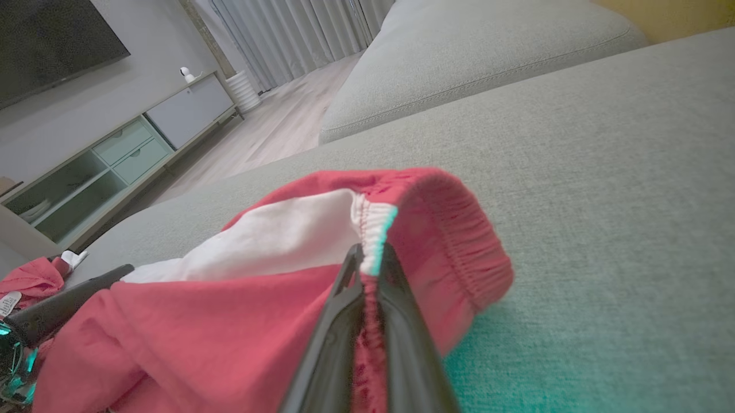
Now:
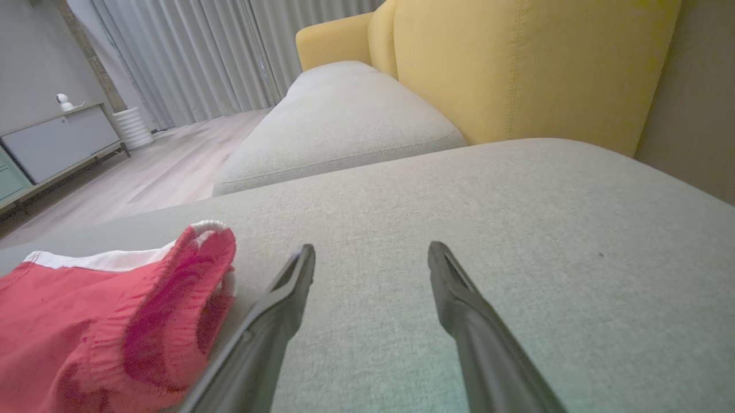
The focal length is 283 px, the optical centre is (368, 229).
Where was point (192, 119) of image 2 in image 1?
[290, 76]
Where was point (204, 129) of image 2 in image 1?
[302, 84]
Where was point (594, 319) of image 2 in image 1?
out of view
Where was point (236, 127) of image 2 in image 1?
[331, 77]
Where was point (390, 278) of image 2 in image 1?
[636, 254]
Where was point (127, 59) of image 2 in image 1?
[230, 24]
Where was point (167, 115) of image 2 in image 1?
[270, 75]
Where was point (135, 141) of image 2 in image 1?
[246, 104]
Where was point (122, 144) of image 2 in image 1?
[236, 108]
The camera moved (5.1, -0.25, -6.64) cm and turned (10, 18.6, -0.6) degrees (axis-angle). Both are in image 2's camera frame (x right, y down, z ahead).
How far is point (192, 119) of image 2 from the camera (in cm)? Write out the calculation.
In image 1: (290, 76)
Lens distortion: small
Without the rotation = (290, 76) rotated by (-10, -18.6, 0.6) degrees = (190, 116)
Disparity in y = 116 - 119 = -3 px, too small to triangulate
Depth ≈ 340.0 cm
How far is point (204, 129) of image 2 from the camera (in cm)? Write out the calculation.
In image 1: (302, 84)
Lens distortion: small
Without the rotation = (302, 84) rotated by (-10, -18.6, 0.6) degrees = (204, 126)
Disparity in y = 126 - 129 = -3 px, too small to triangulate
Depth ≈ 295.4 cm
